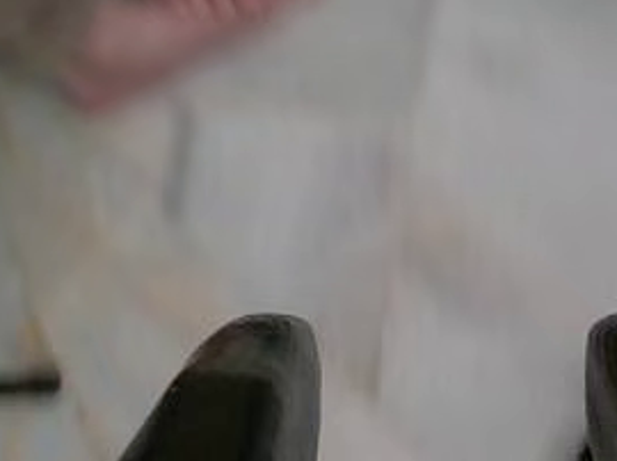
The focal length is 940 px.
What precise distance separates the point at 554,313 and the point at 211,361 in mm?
622

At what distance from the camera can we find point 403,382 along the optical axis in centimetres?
69.5

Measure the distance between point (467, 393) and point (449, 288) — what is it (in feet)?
0.267

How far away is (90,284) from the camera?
83.5 centimetres

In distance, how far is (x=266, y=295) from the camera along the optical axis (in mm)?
764

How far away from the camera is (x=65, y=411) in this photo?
2.697ft

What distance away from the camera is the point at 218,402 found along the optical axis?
7.3 cm

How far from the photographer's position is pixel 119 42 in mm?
764

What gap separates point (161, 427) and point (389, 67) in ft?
2.399

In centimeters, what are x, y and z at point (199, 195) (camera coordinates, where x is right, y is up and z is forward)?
(-9.2, 2.9, 81.3)

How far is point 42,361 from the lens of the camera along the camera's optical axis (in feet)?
2.741

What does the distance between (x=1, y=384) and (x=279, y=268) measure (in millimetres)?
257

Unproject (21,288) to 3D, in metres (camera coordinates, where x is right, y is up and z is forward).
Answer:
(-0.255, -0.054, 0.858)

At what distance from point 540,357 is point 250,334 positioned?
24.06 inches

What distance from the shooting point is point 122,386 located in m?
0.802

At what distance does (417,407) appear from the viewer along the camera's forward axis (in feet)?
2.249

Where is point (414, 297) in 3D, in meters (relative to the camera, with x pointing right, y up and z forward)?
(0.081, -0.053, 0.710)

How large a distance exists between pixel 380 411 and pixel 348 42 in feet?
1.035
